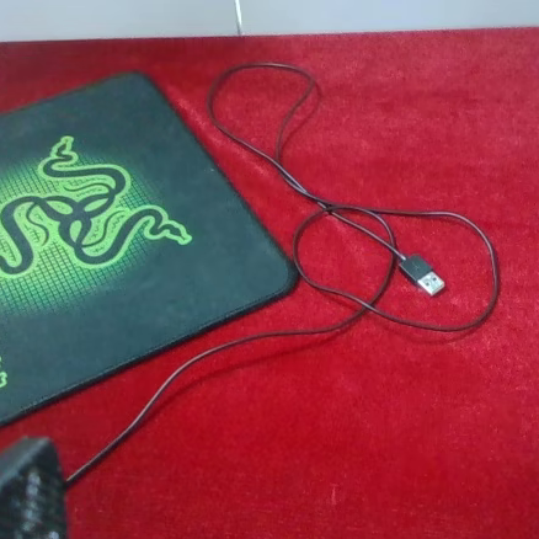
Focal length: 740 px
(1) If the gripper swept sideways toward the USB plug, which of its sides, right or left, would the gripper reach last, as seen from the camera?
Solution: right
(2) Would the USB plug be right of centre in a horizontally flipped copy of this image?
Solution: no
